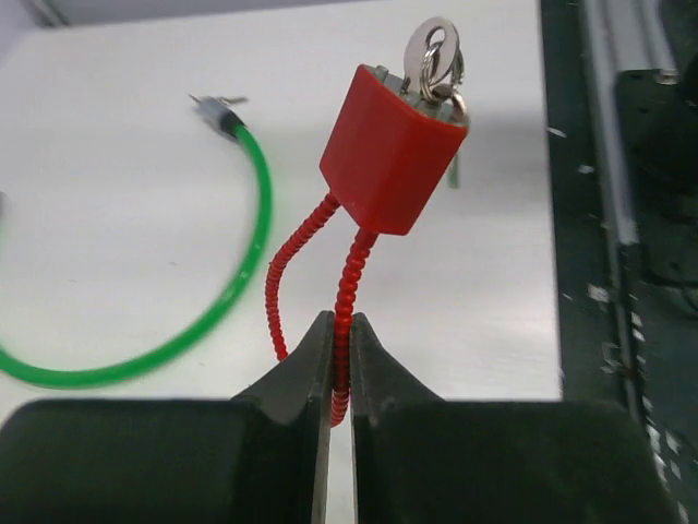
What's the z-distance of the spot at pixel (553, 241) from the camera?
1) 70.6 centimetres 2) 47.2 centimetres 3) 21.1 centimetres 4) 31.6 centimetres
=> 4
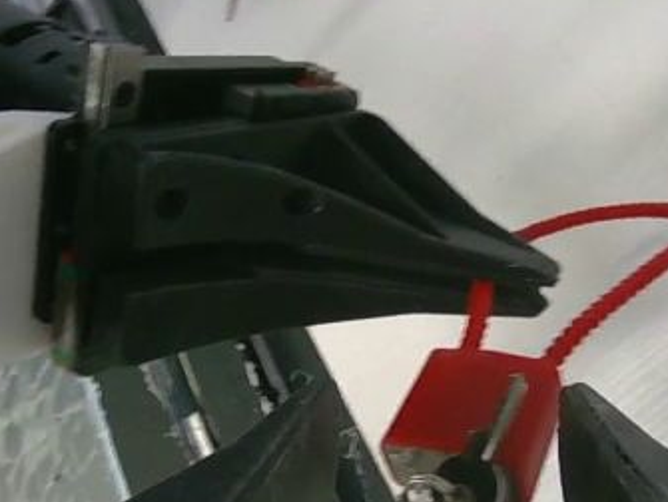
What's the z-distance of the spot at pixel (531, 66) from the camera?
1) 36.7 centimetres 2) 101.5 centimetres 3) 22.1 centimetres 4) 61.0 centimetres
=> 1
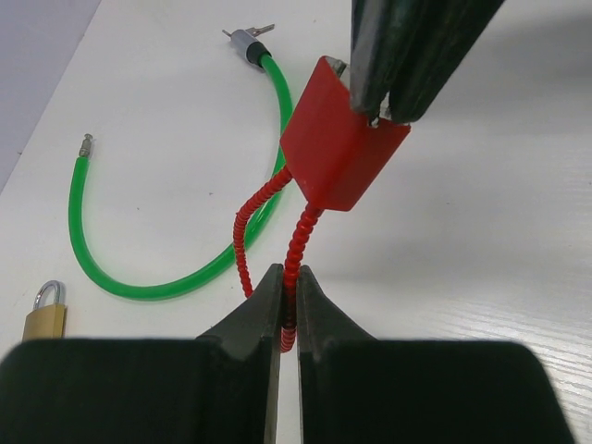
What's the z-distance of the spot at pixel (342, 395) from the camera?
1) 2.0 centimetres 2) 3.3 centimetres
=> 2
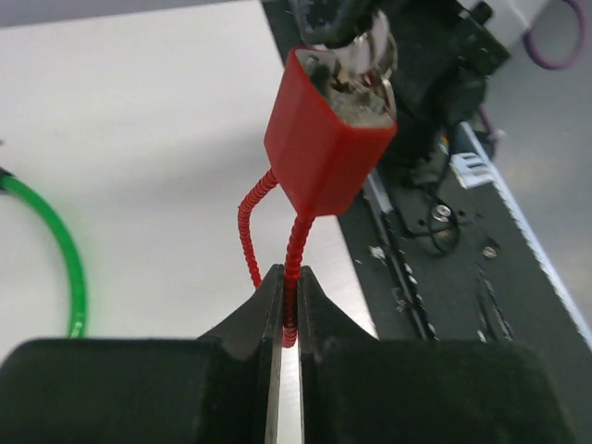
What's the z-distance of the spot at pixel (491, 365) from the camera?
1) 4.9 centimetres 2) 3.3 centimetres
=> 2
